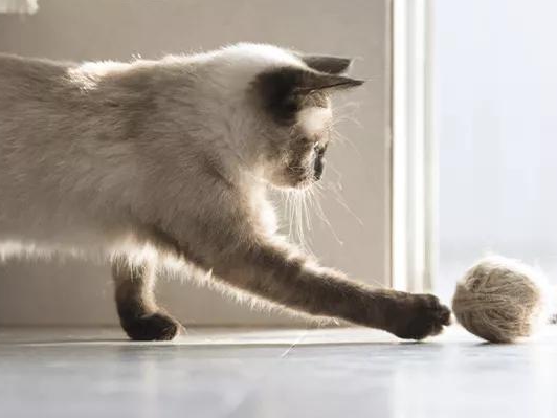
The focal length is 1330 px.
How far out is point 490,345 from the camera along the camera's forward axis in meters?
2.23

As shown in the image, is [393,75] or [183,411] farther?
[393,75]

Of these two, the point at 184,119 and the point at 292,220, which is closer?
the point at 184,119

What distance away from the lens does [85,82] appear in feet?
7.87

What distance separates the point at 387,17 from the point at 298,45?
0.20 meters

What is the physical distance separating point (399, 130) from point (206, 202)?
78cm

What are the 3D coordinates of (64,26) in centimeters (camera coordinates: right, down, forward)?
(-46, -39, 285)

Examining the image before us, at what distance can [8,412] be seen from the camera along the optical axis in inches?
55.0

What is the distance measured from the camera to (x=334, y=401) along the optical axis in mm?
1475

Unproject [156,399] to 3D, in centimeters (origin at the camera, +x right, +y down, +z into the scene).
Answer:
(-14, 21, 149)

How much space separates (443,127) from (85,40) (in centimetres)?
84

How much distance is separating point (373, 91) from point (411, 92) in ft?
0.79

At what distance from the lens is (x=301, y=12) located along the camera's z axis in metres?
2.80

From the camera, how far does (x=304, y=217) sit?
110 inches

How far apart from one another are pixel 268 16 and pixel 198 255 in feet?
2.48

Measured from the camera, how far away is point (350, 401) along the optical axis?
58.1 inches

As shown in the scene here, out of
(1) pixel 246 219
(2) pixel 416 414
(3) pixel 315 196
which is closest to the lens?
(2) pixel 416 414

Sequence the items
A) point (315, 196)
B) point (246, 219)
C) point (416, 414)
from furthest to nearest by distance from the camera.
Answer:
point (315, 196), point (246, 219), point (416, 414)

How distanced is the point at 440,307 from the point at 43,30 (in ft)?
3.75

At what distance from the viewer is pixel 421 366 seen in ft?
6.12

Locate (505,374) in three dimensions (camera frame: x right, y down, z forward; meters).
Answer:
(0.30, 0.22, 1.77)

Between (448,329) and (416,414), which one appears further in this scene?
(448,329)

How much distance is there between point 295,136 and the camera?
2328 millimetres
